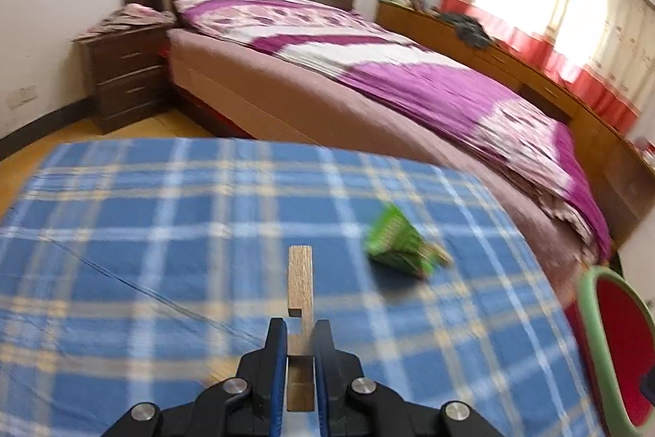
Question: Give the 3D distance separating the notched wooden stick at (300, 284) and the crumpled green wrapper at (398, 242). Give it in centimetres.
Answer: Around 13.1 centimetres

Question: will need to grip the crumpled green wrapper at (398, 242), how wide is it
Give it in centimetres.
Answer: Around 6.4 centimetres

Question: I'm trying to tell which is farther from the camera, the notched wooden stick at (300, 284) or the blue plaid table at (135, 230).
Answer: The blue plaid table

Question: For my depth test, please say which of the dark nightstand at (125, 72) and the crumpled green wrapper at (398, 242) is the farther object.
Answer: The dark nightstand

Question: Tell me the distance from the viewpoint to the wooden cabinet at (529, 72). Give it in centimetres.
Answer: Around 181.5 centimetres

